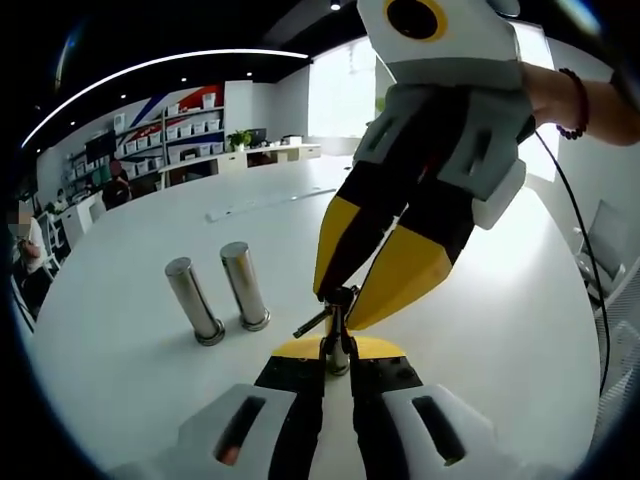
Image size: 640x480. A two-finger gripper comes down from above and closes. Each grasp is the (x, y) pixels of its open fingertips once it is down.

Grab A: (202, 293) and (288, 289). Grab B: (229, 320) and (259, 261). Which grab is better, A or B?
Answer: B

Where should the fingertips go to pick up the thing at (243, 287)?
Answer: [[216, 294], [271, 279]]

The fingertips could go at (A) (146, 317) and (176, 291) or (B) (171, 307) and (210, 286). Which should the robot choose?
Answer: B

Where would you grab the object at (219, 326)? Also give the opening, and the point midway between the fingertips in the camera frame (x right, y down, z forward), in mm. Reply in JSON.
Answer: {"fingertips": [[169, 305], [219, 297]], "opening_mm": 41, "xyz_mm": [-95, 39, 117]}

